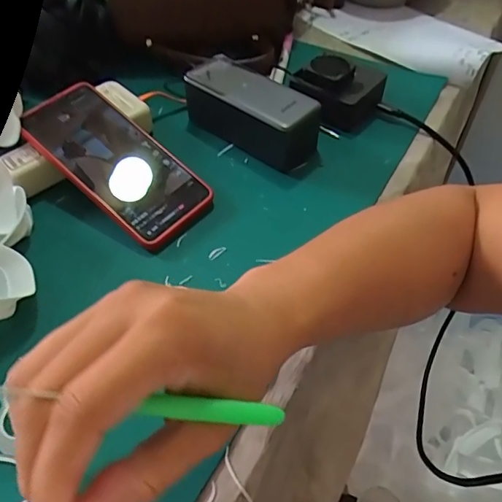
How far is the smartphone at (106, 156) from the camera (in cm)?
40.1
